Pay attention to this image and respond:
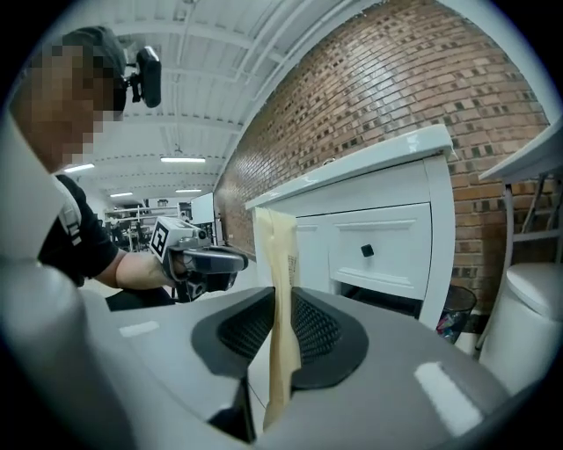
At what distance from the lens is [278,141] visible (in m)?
1.397

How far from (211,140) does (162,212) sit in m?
3.782

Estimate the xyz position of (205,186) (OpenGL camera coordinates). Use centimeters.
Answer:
(-303.2, 141.6, -471.1)

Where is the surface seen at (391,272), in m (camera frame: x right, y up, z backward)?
(0.266, -0.123, -0.259)

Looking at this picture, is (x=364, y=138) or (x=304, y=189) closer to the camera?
(x=304, y=189)

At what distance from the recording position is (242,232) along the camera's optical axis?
2764 mm

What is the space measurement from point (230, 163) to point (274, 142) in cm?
224.9

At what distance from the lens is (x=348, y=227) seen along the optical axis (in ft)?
1.179

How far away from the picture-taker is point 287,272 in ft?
0.360

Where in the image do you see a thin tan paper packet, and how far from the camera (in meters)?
(279, 264), 0.110 meters

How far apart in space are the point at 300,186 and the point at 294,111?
1.186 m

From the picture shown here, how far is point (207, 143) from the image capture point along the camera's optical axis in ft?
9.374

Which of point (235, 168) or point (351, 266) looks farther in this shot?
point (235, 168)

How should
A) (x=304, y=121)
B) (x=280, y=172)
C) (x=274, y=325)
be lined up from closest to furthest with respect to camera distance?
(x=274, y=325)
(x=304, y=121)
(x=280, y=172)

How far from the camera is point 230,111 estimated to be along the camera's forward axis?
6.750ft

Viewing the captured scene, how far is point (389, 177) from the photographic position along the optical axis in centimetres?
25.3

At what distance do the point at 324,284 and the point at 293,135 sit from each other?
4.249 ft

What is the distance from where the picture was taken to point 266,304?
0.091 meters
